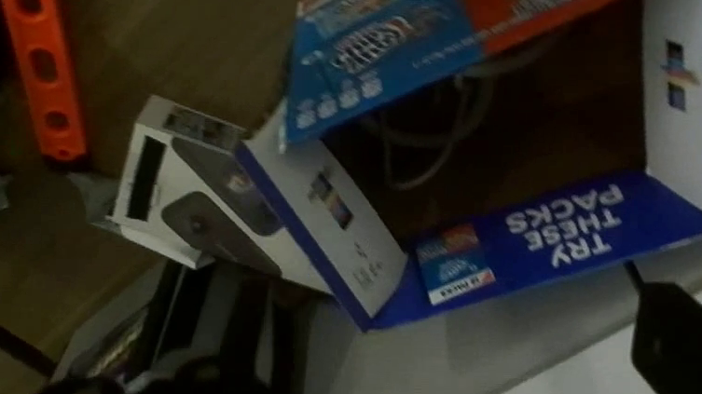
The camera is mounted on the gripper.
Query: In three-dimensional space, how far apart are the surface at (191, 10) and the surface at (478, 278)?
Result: 33.3 cm
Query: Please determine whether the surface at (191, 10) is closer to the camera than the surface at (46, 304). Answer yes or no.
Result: yes
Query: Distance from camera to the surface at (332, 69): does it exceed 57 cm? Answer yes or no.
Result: no
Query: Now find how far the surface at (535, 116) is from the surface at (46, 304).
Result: 56.5 cm
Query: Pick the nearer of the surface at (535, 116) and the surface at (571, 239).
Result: the surface at (571, 239)
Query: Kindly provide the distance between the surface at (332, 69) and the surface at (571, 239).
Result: 18.7 cm
